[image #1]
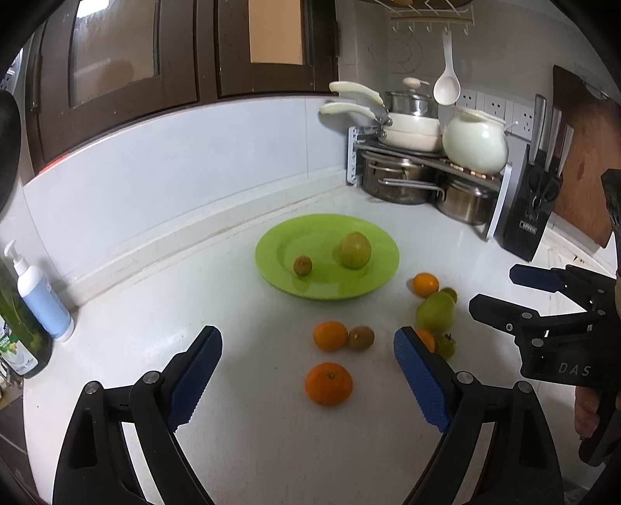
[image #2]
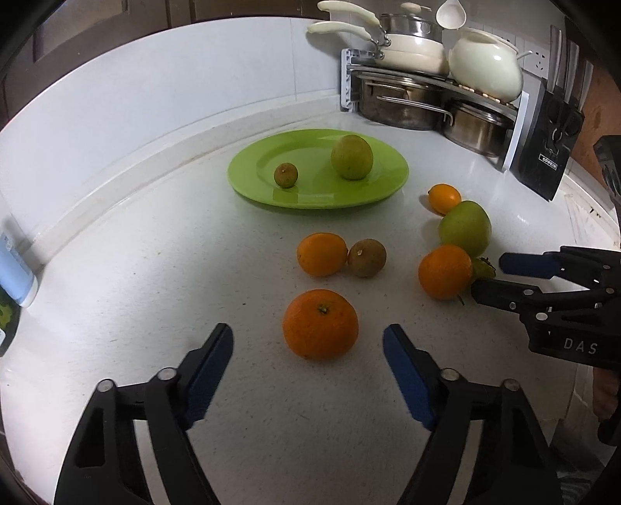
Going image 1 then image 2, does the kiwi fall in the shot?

No.

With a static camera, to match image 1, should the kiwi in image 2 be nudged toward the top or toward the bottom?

Toward the bottom.

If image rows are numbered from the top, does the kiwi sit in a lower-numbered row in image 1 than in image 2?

No.

